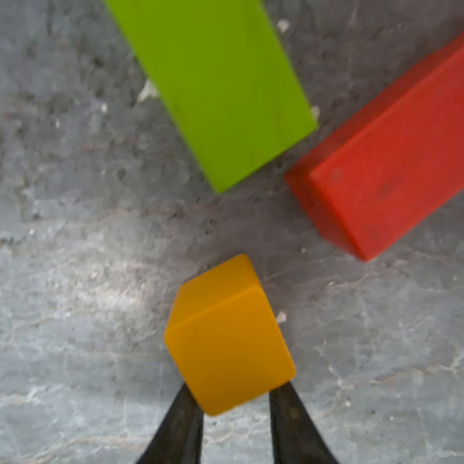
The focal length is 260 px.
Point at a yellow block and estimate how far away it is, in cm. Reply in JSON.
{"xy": [224, 342], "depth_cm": 7.1}
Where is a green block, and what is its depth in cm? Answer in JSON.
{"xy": [206, 45], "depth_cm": 5.7}
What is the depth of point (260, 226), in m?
0.10
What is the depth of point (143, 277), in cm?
9.7
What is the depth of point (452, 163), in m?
0.07
